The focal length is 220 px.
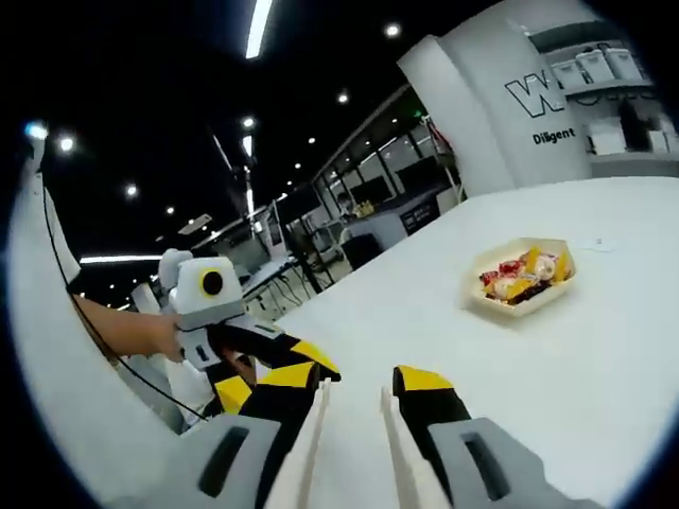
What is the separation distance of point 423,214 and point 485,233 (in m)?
1.93

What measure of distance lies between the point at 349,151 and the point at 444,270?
16.351 ft

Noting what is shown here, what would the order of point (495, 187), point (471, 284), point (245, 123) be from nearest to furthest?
point (471, 284), point (495, 187), point (245, 123)

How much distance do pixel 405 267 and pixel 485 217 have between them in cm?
36.0

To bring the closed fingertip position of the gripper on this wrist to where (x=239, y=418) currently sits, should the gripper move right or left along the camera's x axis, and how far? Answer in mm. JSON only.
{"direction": "left", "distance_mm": 48}

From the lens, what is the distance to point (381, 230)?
2.59m

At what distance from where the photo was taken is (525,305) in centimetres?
21.5

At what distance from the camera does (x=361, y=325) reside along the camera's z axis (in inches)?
17.26

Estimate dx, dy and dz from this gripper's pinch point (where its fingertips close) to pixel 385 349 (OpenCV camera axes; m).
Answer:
(0.040, 0.076, 0.205)

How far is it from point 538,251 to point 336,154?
17.378 feet

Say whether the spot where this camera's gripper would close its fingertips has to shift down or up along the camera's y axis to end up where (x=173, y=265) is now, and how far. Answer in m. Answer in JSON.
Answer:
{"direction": "up", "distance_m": 0.055}

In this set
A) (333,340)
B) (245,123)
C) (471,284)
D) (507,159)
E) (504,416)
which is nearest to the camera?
(504,416)

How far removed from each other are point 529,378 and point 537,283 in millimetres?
136

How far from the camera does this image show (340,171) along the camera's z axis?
5199mm

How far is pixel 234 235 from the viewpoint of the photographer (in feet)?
15.36

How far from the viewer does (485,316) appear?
0.28 metres

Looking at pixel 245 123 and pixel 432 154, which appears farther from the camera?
pixel 432 154

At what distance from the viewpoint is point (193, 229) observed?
4.15 m

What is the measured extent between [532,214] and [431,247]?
0.34 metres

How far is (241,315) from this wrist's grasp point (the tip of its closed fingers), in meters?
0.16

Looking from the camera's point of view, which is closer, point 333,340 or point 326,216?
point 333,340

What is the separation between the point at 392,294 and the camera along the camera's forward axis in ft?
1.65

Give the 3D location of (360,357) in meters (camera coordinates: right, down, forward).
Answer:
(0.012, 0.149, 0.340)

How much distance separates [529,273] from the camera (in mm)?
253

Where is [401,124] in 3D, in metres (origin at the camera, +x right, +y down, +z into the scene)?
(0.876, -2.539, 3.392)

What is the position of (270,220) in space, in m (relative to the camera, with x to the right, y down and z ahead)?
(-0.380, -0.210, 0.966)

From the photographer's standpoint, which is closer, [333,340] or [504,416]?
[504,416]
